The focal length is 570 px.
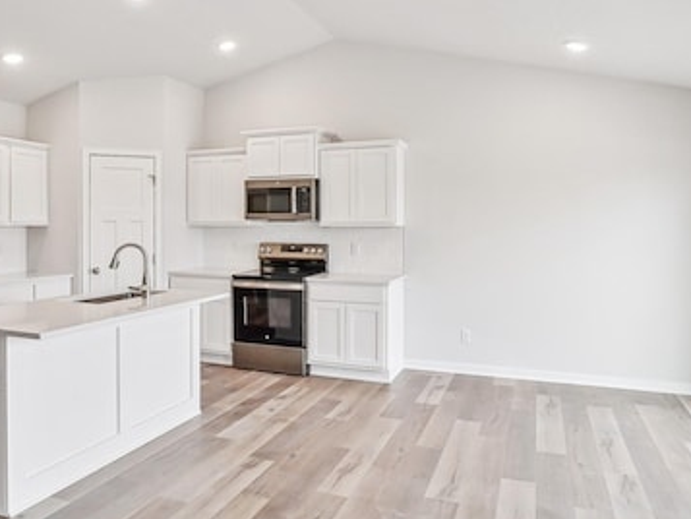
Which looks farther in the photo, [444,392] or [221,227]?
[221,227]

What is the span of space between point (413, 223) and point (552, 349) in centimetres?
165

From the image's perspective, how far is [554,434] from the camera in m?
3.86

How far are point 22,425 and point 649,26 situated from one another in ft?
13.3

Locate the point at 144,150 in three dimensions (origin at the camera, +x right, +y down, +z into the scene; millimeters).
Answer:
(-2020, -1100, 5566)

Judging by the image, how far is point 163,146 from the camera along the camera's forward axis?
18.3 ft

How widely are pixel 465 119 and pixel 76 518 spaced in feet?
14.1

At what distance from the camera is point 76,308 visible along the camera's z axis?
324 cm

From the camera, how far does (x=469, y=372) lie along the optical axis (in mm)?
5313

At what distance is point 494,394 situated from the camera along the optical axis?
474 cm

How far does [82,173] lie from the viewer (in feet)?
17.3

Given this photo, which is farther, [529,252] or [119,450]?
[529,252]

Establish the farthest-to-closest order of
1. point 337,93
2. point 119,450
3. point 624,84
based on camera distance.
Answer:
point 337,93 → point 624,84 → point 119,450

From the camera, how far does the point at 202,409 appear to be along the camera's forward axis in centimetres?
420

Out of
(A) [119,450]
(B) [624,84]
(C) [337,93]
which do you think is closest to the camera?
(A) [119,450]

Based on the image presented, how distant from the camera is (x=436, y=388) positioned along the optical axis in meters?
4.88

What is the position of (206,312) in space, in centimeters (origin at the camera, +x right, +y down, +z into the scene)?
(-138, 52, 558)

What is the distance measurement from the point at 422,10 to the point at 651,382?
3.50 m

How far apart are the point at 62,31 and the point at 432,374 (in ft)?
14.0

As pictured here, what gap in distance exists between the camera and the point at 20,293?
15.4 feet

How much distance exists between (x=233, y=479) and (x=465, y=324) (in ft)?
9.38

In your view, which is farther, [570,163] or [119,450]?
[570,163]

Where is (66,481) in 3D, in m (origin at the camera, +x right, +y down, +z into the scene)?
(-1.46, 1.15, 2.94)
